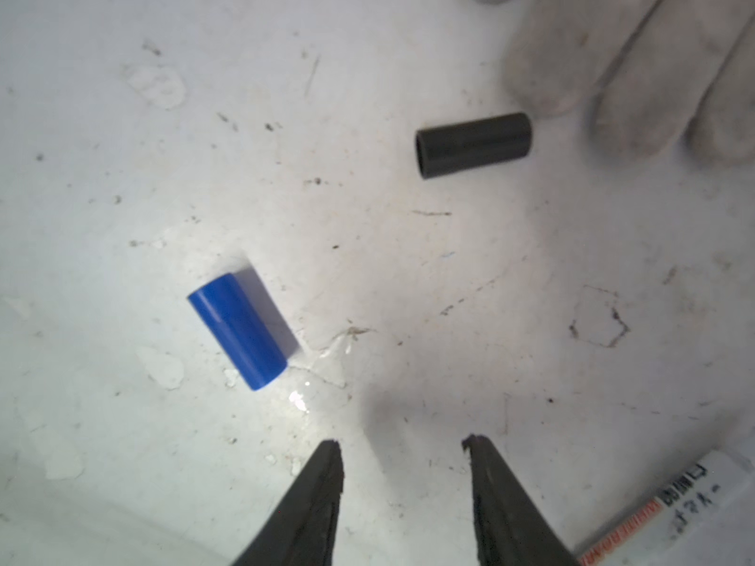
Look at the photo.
The gripper is over the loose blue cap at <238, 330> and must go to the black cap at <472, 145>. Which way across the image should it move, right or left? Answer: Right.
If someone said the black cap at <472, 145> is to the right of the loose blue cap at <238, 330> in this photo, would they be wrong? Answer: No.
If the gripper ignored the item closer to the image's top edge, which of the loose blue cap at <238, 330> or the black cap at <472, 145> would it pick? Answer: The loose blue cap.
